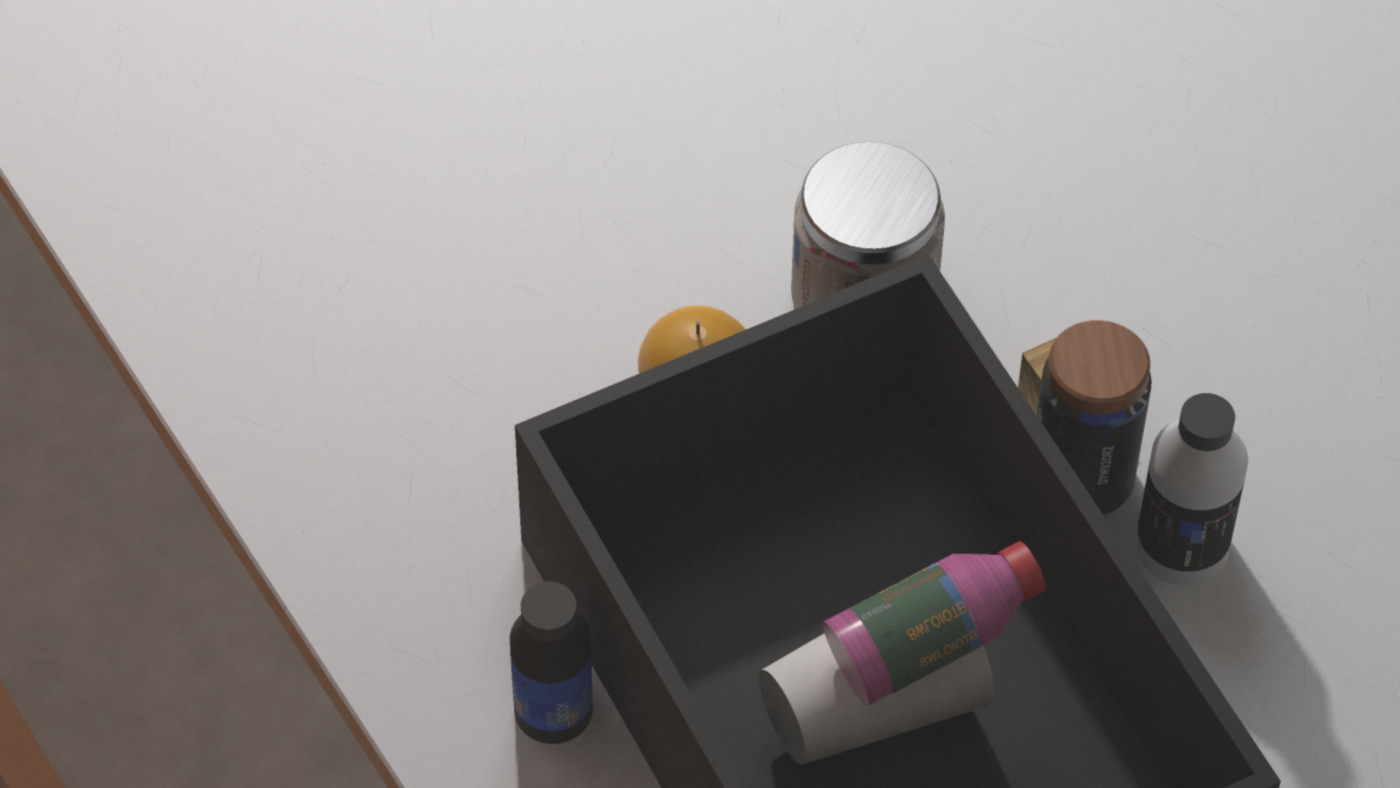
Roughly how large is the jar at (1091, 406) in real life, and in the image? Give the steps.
Actual size ≈ 9.4 cm
Opposite edges: (1079, 479), (1107, 321)
Size in the image = √((1107 - 1079)² + (479 - 321)²) = 160 px
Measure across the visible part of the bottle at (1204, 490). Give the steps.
Actual size ≈ 5.2 cm
Opposite edges: (1146, 479), (1240, 498)
Size in the image = √((1240 - 1146)² + (498 - 479)²) = 96 px
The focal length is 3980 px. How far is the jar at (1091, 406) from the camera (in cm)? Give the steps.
Depth = focal length · actual size / size in the image = 3980 · 9.4 / 160 = 233.8 cm
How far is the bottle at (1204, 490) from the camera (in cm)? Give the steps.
Depth = focal length · actual size / size in the image = 3980 · 5.2 / 96 = 215.6 cm
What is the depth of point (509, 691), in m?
2.23
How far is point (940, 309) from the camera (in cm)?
224.4
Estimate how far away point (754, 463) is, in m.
2.31
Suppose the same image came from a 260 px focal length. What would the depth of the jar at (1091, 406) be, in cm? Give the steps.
Depth = focal length · actual size / size in the image = 260 · 9.4 / 160 = 15.3 cm
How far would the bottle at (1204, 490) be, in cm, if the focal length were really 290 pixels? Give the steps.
Depth = focal length · actual size / size in the image = 290 · 5.2 / 96 = 15.7 cm
